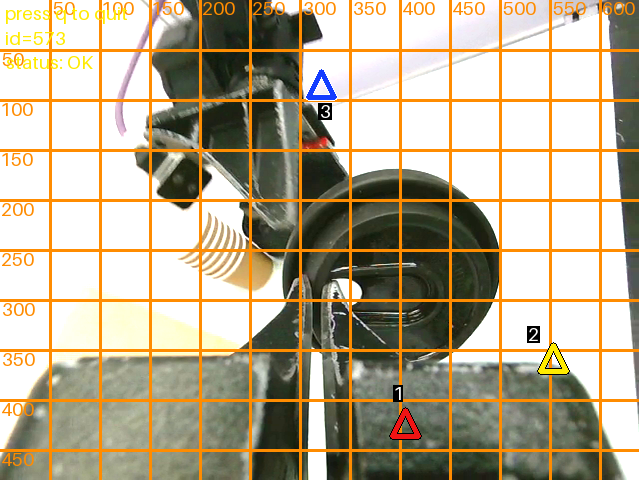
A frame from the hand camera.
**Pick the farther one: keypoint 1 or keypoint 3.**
The more distant is keypoint 3.

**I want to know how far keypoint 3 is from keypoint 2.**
Approximately 69.5 centimetres.

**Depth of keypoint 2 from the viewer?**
Roughly 36.9 centimetres from the viewpoint.

